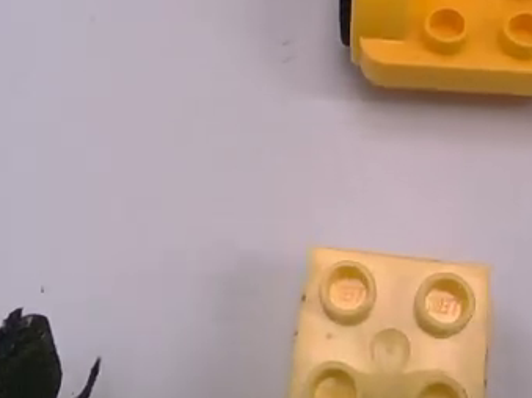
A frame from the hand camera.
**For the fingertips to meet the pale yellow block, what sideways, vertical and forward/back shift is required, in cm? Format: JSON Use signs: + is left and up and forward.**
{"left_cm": -0.5, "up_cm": -0.7, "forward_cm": 0.1}

